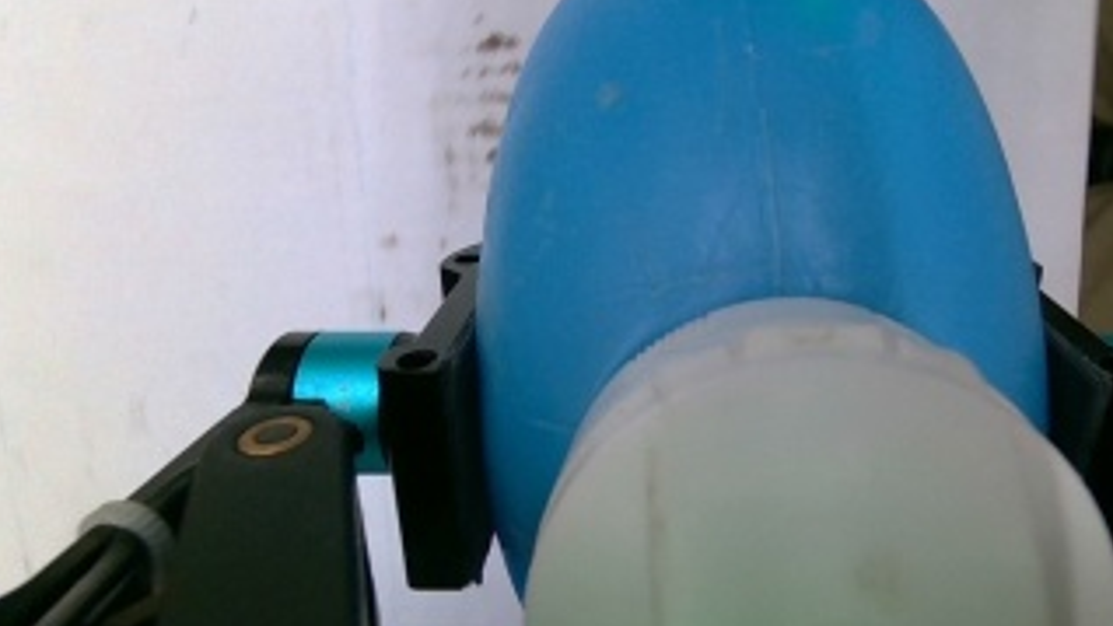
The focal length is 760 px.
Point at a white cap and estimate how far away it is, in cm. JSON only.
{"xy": [820, 526], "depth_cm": 5.4}
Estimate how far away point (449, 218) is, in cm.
32.2
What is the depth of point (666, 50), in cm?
8.4
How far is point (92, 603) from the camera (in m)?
0.062
